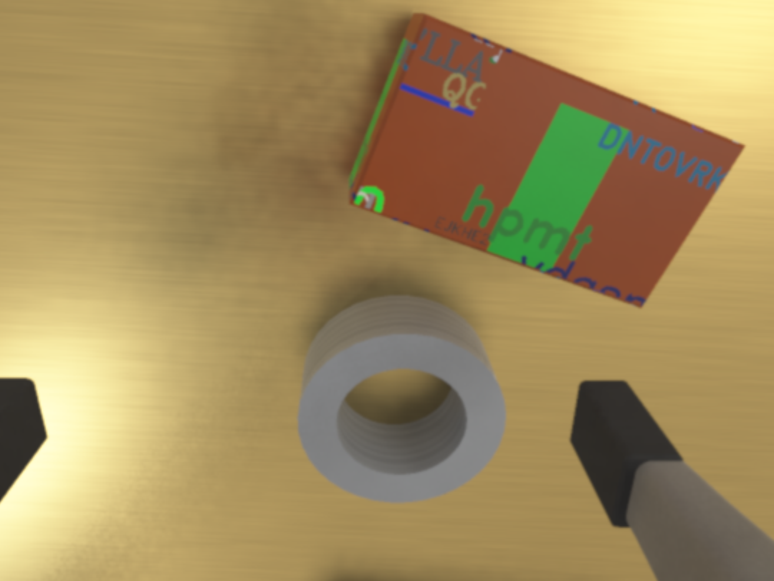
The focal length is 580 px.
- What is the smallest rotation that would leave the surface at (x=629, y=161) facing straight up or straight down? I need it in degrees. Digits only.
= 0
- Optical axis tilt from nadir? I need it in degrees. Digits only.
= 27
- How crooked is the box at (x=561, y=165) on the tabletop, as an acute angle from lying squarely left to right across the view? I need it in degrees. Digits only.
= 22
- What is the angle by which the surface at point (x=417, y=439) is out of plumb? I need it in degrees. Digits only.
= 0
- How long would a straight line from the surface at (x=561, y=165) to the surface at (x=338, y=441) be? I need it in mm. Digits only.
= 83
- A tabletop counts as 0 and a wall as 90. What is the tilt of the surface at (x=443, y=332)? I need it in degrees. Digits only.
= 90
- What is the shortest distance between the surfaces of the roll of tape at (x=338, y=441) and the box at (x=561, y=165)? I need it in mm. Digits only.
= 23
